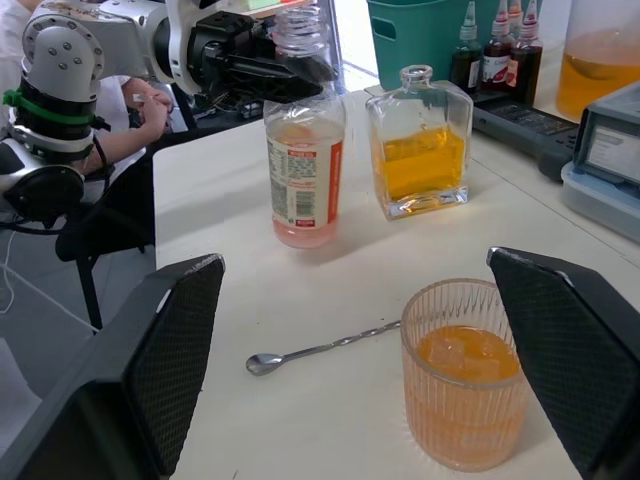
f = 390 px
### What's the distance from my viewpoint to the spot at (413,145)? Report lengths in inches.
approximately 14.8in

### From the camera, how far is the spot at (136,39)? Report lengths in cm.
approximately 30.7cm

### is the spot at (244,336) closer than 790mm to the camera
yes

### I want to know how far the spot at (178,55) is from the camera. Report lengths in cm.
approximately 28.8cm

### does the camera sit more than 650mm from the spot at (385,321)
no

